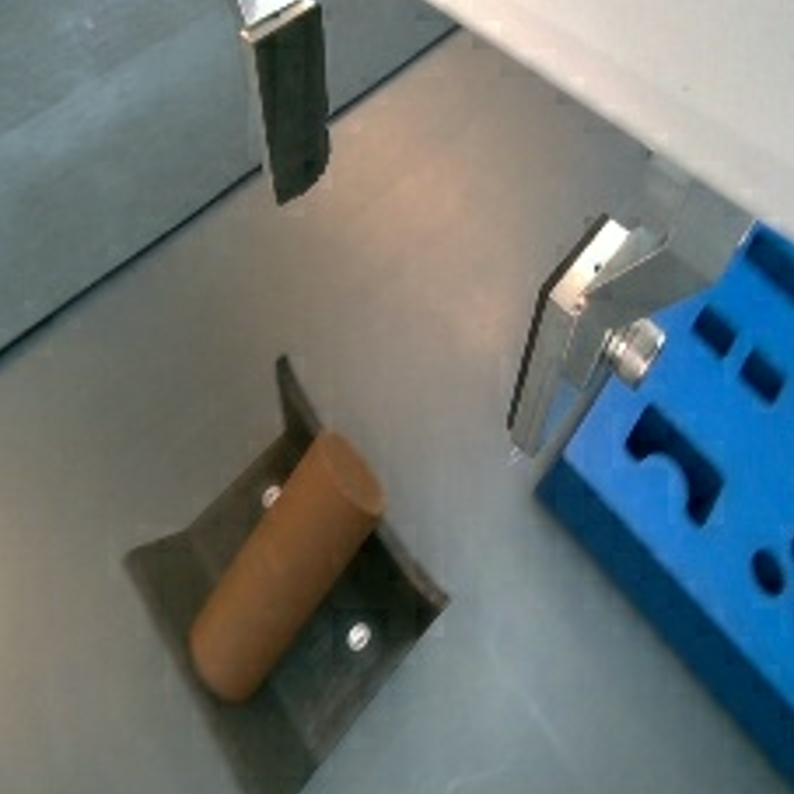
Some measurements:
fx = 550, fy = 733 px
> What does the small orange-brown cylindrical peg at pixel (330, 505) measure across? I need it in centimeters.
approx. 4.1 cm
